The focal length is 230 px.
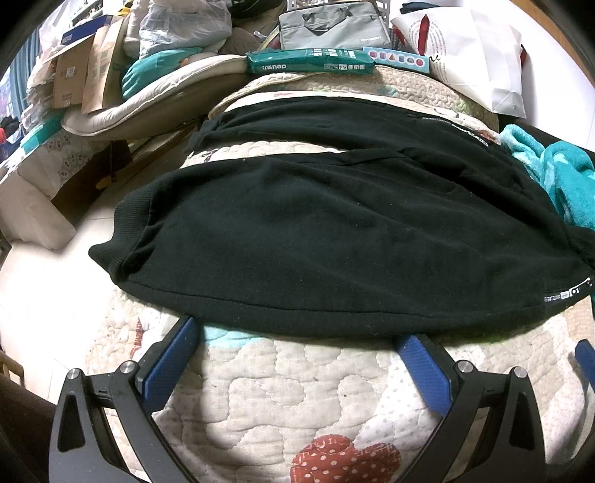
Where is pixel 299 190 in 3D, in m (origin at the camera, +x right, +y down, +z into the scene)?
(0.002, -0.043, 0.160)

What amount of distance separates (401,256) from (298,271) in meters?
0.063

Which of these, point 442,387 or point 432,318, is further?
point 432,318

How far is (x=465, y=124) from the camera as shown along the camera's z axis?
303 millimetres

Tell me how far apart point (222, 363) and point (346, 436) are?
0.065m

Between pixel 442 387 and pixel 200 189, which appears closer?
pixel 442 387

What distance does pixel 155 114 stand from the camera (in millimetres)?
426

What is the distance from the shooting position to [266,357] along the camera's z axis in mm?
97

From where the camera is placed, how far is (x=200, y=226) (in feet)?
0.488

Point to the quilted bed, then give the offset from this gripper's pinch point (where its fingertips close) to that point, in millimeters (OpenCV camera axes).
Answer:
(297, 389), offset (1, 26, -44)

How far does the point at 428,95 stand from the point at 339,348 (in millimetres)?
689

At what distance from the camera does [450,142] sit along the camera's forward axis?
234 mm

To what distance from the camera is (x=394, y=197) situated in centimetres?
16.6

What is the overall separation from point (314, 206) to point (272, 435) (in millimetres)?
137

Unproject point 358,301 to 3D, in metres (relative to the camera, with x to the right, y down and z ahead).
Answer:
(0.031, 0.026, 0.111)

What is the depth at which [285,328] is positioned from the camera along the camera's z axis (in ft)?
0.342

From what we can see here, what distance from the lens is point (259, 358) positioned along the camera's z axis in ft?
0.317

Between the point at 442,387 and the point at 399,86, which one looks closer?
the point at 442,387
